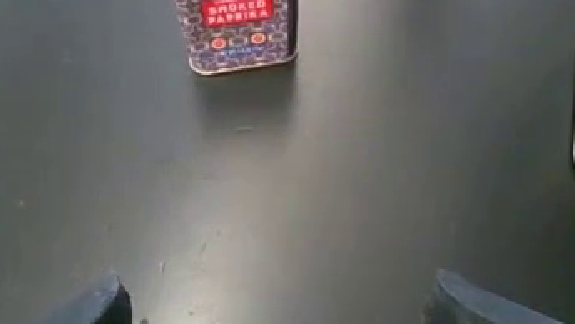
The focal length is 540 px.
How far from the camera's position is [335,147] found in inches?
12.26

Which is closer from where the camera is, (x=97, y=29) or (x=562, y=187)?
(x=562, y=187)

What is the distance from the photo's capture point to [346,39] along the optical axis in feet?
1.136

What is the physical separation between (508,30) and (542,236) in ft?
0.430

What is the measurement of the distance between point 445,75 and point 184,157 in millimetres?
160

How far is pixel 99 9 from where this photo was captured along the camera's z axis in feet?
1.182

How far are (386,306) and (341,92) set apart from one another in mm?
128

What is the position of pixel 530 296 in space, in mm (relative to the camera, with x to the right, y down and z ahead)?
(118, 66, 274)

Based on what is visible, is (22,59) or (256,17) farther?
(22,59)

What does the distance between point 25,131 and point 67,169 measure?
0.041m

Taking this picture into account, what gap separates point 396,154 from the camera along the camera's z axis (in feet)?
1.016

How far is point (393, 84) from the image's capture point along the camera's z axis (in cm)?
33.1

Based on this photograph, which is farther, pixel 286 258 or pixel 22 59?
pixel 22 59

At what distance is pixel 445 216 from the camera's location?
0.961 feet

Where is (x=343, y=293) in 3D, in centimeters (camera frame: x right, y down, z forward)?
(2.8, 6.6, 27.3)

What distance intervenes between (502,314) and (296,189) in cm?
21.5

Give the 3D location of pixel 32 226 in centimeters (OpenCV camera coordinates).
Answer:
(-14.3, 3.6, 28.8)

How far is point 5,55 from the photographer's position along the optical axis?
343mm

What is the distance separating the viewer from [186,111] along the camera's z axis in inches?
12.71

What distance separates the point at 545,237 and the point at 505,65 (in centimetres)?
10.6

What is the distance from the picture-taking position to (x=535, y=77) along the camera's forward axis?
13.12 inches
